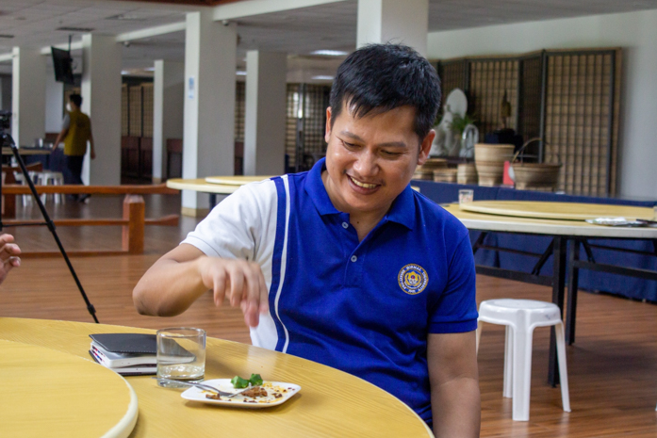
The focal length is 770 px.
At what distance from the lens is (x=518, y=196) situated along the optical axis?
20.0ft

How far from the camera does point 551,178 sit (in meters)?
6.14

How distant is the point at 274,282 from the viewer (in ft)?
4.66

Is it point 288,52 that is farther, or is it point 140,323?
point 288,52

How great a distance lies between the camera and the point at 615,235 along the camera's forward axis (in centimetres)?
328

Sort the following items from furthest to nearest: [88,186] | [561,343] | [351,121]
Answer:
[88,186] → [561,343] → [351,121]

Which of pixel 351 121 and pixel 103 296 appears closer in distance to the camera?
pixel 351 121

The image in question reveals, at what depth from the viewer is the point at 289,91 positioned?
1751 centimetres

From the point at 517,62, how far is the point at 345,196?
9903 millimetres

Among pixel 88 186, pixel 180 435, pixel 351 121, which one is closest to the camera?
pixel 180 435

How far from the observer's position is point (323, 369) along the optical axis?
129cm

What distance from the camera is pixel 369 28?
7.81 meters

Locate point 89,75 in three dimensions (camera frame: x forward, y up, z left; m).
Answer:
(12.99, 2.41, 4.02)

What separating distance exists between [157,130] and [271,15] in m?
7.50

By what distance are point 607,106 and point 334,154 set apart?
9.16 metres

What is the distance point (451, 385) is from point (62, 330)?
0.76m

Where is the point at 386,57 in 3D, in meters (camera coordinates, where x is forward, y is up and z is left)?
(1.36, 0.28, -0.10)

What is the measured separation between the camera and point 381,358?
1.38 m

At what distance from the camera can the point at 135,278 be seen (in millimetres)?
5797

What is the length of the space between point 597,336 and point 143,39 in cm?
1007

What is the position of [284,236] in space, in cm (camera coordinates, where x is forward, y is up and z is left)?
(144, -3, 8)

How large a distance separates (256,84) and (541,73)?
516 cm
